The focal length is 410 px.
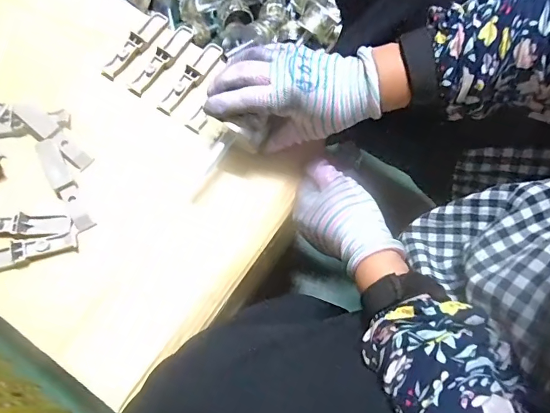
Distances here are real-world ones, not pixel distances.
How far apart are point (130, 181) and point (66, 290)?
121 millimetres

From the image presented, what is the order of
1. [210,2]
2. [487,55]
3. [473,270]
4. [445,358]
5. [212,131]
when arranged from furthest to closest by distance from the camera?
[210,2]
[212,131]
[473,270]
[487,55]
[445,358]

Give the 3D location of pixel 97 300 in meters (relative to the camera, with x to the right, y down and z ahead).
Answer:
(-0.168, 0.089, 0.383)

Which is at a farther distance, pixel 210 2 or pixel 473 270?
pixel 210 2

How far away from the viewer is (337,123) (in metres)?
0.371

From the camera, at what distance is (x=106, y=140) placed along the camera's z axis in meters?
0.431

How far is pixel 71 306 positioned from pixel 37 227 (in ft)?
0.273

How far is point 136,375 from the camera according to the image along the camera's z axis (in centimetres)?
36.0

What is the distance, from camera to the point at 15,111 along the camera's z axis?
16.84 inches

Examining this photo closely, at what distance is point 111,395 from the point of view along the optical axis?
1.160 ft

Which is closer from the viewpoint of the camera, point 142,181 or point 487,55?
point 487,55

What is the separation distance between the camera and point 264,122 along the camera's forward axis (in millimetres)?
371

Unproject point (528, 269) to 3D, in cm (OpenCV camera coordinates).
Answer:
(18.8, 4.7, 30.9)

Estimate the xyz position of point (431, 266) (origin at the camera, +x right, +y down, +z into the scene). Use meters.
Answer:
(0.153, 0.058, 0.404)

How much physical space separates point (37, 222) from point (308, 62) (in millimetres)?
297

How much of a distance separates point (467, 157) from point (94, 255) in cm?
38.4

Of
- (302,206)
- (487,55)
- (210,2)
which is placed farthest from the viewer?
(210,2)

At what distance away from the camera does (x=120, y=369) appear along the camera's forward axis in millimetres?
362

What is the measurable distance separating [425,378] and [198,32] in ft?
2.323

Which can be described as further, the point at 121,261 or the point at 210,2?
the point at 210,2

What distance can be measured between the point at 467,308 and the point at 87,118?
1.335 ft

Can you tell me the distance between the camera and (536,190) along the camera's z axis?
13.87 inches

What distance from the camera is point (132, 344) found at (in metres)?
0.372
